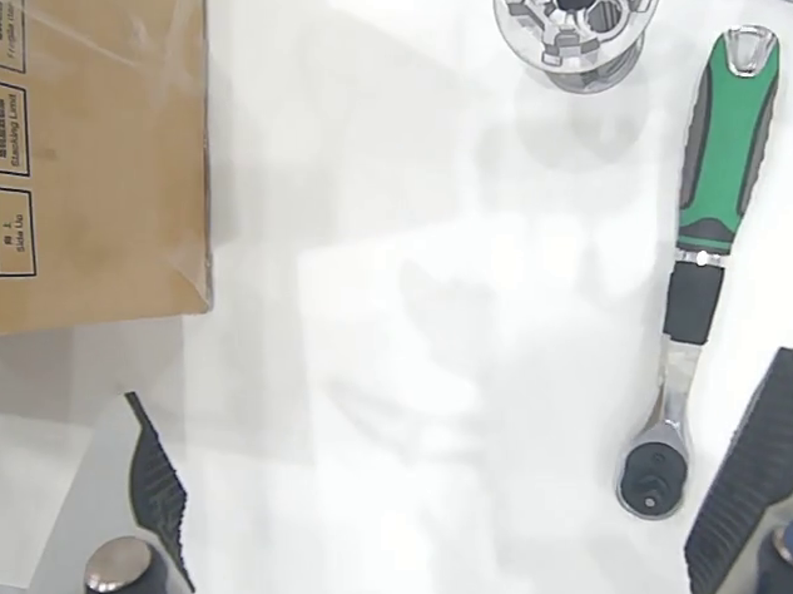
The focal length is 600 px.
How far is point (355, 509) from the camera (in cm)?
33.5
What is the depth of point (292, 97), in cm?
30.7
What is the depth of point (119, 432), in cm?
10.2
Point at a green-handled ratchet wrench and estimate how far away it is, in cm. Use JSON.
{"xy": [727, 134], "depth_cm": 23.0}
